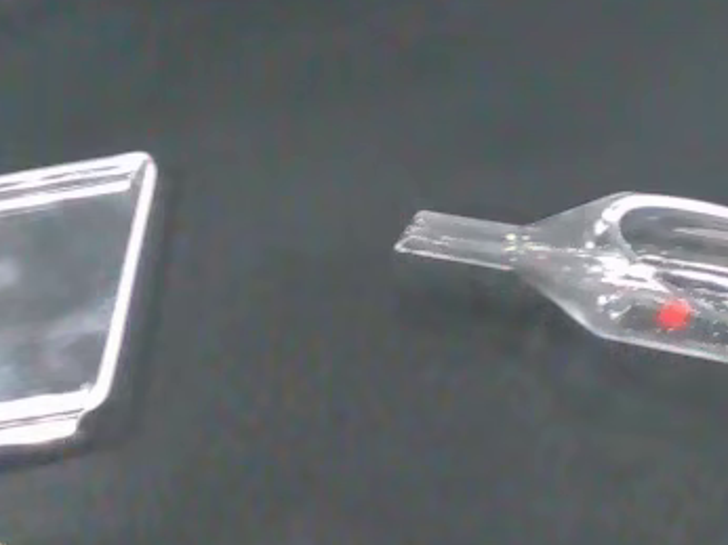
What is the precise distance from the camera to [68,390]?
34.8 cm

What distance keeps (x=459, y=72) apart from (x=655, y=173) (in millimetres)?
80

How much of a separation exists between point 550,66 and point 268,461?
15.4 centimetres

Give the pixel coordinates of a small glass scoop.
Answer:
(659, 276)

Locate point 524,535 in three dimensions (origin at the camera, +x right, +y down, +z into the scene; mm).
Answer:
(35, 58, 281)

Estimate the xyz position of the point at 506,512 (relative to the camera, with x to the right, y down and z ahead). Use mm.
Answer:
(32, 54, 286)

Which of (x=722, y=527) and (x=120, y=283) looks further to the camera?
(x=120, y=283)

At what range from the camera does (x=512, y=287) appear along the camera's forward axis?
33.2 cm

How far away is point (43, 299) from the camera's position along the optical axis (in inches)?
14.75

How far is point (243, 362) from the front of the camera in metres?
0.339

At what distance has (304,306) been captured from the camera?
0.347 meters

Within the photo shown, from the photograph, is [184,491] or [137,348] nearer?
[184,491]

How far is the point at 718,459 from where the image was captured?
280 millimetres

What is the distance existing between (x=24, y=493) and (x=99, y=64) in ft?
0.577

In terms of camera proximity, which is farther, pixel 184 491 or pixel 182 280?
pixel 182 280

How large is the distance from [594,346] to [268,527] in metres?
0.089

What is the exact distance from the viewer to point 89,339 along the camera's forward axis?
35.8 centimetres

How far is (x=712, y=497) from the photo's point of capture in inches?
10.80
